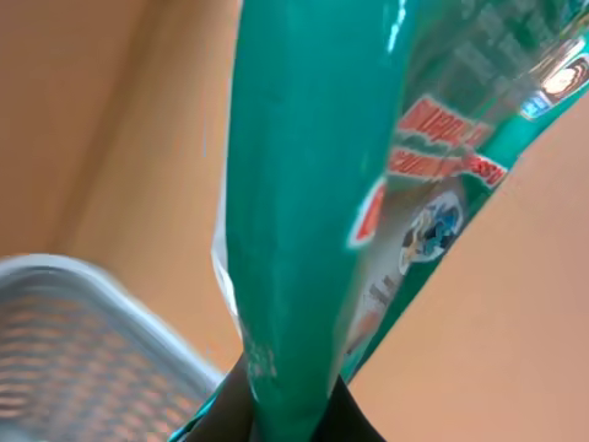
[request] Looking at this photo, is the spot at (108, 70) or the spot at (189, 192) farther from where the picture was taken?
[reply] the spot at (189, 192)
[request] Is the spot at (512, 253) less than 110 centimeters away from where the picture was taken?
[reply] yep
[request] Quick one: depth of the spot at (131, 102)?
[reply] 63.7 centimeters
